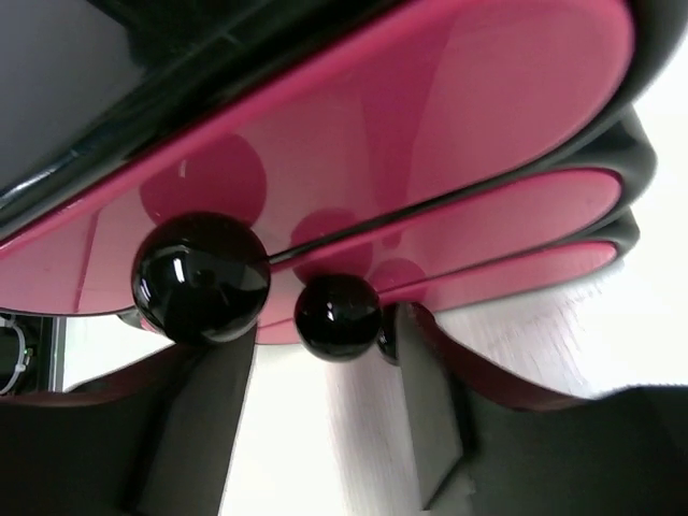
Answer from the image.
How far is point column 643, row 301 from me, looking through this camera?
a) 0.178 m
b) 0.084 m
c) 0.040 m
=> a) 0.178 m
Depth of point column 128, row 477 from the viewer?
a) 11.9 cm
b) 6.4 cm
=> b) 6.4 cm
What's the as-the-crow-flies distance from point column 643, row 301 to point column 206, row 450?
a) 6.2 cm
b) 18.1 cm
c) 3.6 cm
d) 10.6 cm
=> b) 18.1 cm
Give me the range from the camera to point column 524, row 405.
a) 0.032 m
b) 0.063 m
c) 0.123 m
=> b) 0.063 m
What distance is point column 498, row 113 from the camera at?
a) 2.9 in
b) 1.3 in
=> a) 2.9 in
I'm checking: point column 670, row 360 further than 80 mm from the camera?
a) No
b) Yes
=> b) Yes
